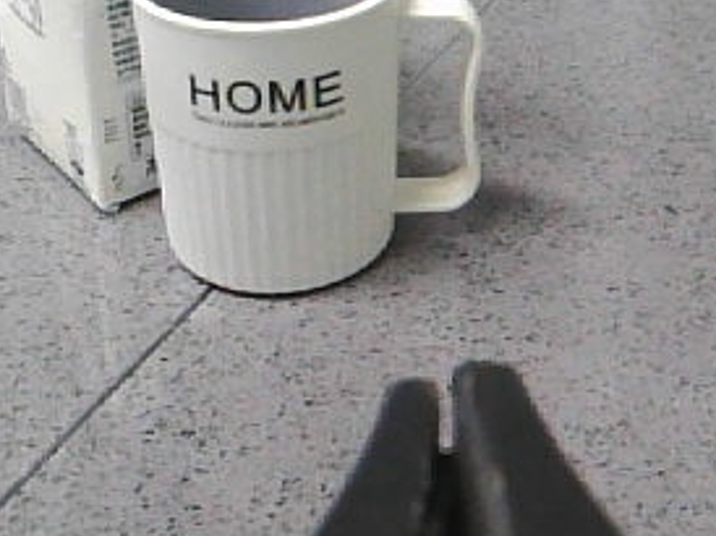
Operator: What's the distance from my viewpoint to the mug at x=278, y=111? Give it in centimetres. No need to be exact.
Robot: approximately 37 cm
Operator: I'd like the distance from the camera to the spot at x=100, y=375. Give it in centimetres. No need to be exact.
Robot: approximately 38 cm
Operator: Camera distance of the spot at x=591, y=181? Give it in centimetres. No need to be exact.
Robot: approximately 46 cm
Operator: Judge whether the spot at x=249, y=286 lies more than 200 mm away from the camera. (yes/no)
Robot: yes
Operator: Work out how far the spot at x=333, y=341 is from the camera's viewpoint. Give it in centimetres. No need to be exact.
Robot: approximately 39 cm
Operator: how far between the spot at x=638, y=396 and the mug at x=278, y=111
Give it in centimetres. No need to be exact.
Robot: approximately 13 cm
